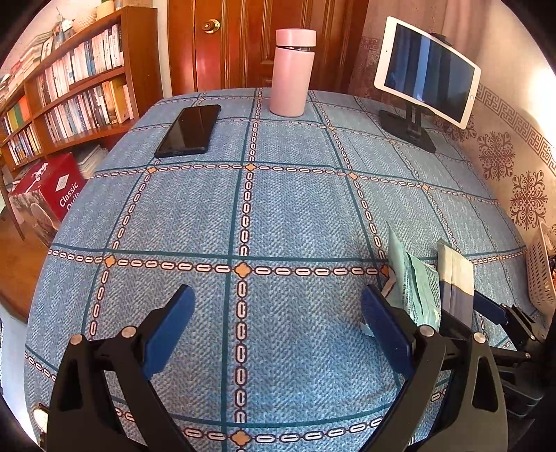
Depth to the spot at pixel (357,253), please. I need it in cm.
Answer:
around 18.0cm
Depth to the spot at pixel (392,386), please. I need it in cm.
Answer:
around 10.9cm
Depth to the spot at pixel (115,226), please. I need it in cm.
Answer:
around 17.3cm
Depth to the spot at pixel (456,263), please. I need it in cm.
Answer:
around 16.4cm
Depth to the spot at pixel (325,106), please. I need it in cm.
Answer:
around 39.8cm
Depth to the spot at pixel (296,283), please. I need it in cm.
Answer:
around 16.0cm
